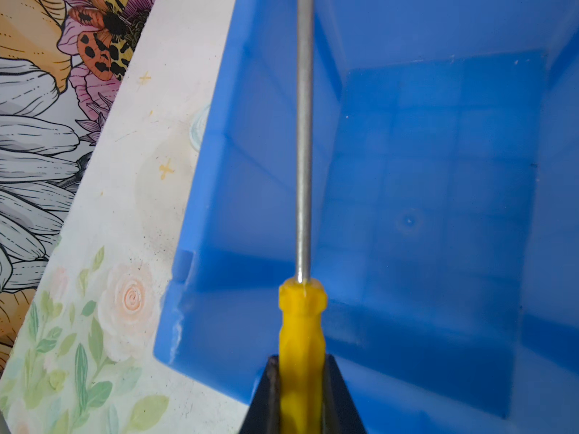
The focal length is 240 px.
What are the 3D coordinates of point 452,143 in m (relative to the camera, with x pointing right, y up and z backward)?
(0.108, 0.045, -0.156)

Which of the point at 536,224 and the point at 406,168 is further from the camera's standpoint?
the point at 406,168

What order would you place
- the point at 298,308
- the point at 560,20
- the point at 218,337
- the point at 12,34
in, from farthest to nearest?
the point at 12,34
the point at 560,20
the point at 218,337
the point at 298,308

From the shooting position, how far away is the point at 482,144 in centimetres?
14.9

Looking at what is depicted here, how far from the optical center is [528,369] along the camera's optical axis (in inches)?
4.36

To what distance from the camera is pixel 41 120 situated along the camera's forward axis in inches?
13.78

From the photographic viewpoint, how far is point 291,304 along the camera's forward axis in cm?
8.1

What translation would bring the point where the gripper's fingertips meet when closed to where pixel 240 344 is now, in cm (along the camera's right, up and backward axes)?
(-2.7, -0.3, -2.4)

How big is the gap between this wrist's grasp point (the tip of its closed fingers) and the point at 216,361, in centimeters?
3.6

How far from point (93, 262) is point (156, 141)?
0.514 ft

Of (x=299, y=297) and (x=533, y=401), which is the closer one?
(x=299, y=297)

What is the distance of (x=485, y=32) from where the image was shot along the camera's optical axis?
14.2 cm

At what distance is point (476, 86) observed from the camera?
15.6cm

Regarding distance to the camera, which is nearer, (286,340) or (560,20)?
(286,340)

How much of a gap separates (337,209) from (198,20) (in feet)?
0.937

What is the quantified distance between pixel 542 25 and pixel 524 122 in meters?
0.046

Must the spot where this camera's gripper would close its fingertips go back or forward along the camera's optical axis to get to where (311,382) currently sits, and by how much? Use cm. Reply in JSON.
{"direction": "back", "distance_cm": 1.8}

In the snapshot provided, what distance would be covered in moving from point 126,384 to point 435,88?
1.205 ft

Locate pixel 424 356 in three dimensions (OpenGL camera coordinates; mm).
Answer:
(83, -80, -141)

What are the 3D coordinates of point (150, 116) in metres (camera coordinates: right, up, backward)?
(-0.168, 0.113, -0.311)

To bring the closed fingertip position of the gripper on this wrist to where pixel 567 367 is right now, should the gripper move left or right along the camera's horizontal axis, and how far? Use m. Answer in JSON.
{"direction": "right", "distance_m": 0.105}

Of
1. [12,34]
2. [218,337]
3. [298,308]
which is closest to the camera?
[298,308]

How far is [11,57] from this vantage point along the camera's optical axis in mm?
315

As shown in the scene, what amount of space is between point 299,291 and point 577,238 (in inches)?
4.58

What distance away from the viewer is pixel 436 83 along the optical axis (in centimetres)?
16.7

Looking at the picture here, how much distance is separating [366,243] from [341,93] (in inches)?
4.41

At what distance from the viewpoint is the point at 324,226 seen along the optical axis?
0.604 ft
